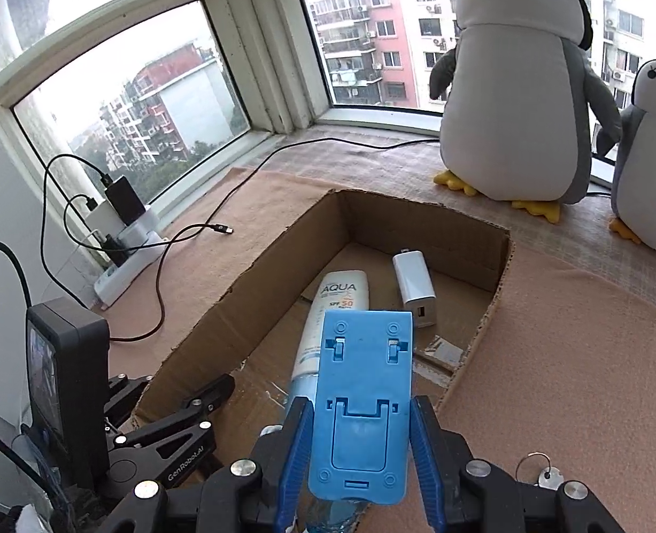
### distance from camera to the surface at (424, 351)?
8.8 inches

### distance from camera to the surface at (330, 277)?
10.7 inches

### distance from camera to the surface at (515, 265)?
10.3 inches

